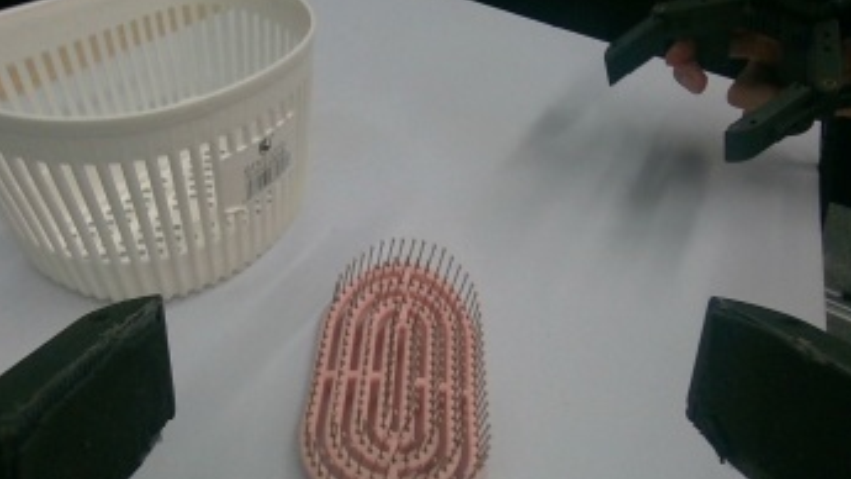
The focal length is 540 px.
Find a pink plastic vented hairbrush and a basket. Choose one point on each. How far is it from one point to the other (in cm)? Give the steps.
Pink plastic vented hairbrush: at (395, 420), depth ~ 21.0 cm
Basket: at (119, 92), depth ~ 28.0 cm
Difference across the image ~ 21.1 cm
Depth difference = 28.0 - 21.0 = 7.0 cm
Total distance = sqrt(difference across the image**2 + depth difference**2) = sqrt(21.1**2 + 7.0**2) = 22.2 cm
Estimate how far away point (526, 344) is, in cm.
25.9
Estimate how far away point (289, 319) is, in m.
0.257
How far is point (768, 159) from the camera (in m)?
0.401
